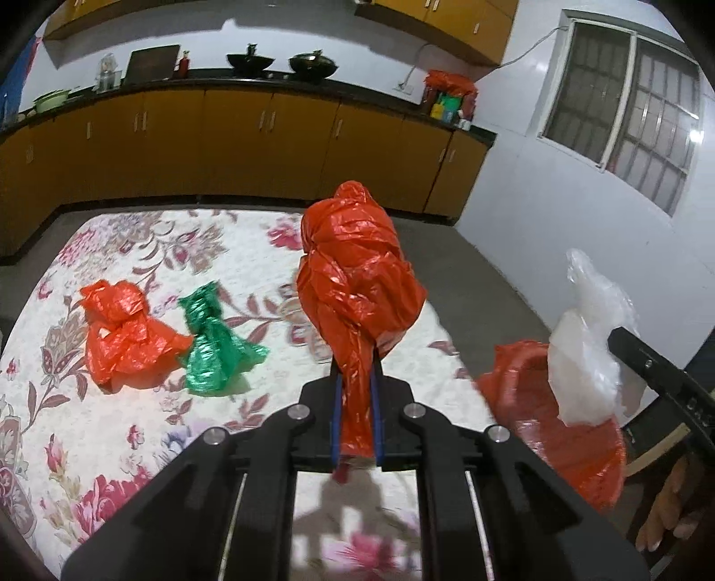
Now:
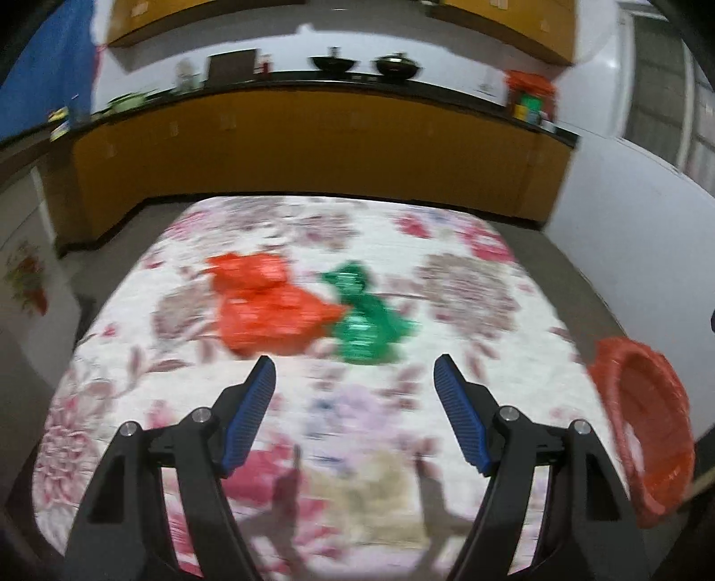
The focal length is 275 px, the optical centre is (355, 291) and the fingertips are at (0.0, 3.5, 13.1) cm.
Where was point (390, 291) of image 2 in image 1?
[248, 314]
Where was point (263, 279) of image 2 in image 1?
[121, 313]
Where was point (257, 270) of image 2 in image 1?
[117, 302]
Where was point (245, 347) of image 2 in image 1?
[110, 382]
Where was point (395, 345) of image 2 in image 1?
[242, 374]
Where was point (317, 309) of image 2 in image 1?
[166, 341]
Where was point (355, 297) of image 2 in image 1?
[200, 326]
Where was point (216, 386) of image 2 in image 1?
[90, 421]
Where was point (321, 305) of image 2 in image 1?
[172, 335]
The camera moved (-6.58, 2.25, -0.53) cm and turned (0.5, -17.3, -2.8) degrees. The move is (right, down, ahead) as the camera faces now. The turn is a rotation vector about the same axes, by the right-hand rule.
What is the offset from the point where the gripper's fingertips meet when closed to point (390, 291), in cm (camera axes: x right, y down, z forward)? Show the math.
Same point in image 1: (248, 314)
Lens distortion: too large to triangulate
Depth ≈ 29.3 cm
Right of the camera = (x - centre x) * depth / focal length = (390 - 355) * 29.3 / 275 = 3.7 cm
Down from the camera = (y - centre y) * depth / focal length = (291 - 291) * 29.3 / 275 = 0.0 cm
Offset = (right, down, depth) - fingertips = (3.7, 0.0, 29.3) - (0.0, 3.5, 13.1) = (3.7, -3.5, 16.2) cm
If I closed now, would that point be between the fingertips? no
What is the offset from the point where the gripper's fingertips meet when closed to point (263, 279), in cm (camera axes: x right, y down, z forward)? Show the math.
Same point in image 1: (121, 313)
Lens distortion: too large to triangulate
Depth ≈ 23.6 cm
Right of the camera ≈ -8.2 cm
Down from the camera ≈ -1.0 cm
Offset = (right, down, depth) - fingertips = (-8.2, -1.0, 23.6) - (0.0, 3.5, 13.1) = (-8.2, -4.5, 10.5) cm
If I closed now, would that point be between the fingertips? no
